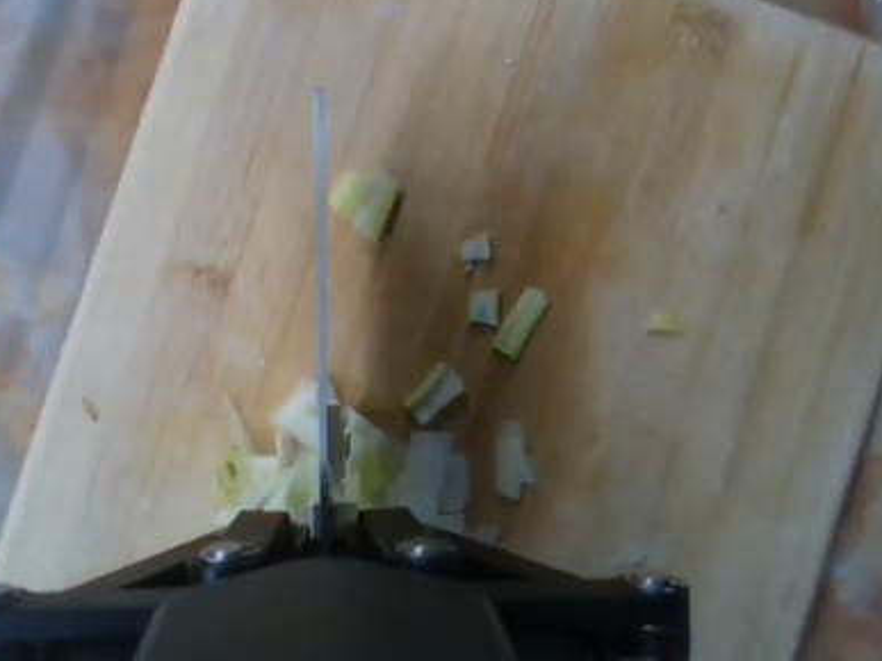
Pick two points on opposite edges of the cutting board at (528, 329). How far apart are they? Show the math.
Physical size ≈ 23.4 cm
Endpoints: (118, 193), (860, 440)
Size in pixels = √((860 − 118)² + (440 − 193)²) = 782 px
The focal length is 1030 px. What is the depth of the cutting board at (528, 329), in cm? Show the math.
Distance = focal length × physical size ÷ size in pixels = 1030 × 23.4 ÷ 782 = 30.8 cm
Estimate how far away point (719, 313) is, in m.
0.309
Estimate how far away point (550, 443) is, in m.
0.305
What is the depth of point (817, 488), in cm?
31.4
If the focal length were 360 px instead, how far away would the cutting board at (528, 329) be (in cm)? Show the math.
Distance = focal length × physical size ÷ size in pixels = 360 × 23.4 ÷ 782 = 10.8 cm
